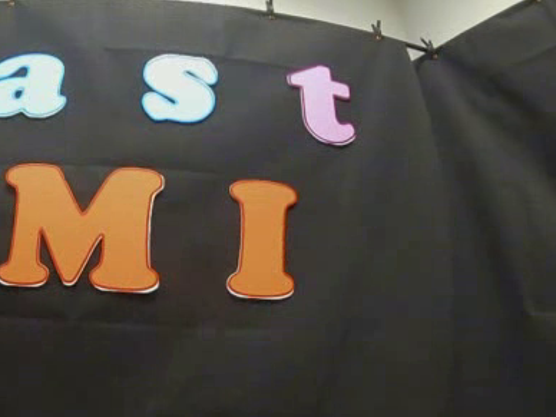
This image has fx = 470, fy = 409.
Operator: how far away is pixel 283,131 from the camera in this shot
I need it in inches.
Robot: 53.4
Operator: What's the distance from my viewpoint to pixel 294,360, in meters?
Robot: 1.148
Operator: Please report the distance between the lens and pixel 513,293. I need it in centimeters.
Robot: 129.7
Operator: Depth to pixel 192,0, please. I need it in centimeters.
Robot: 157.9
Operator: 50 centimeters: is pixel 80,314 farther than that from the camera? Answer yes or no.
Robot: Yes
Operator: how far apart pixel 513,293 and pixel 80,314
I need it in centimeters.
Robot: 123.7
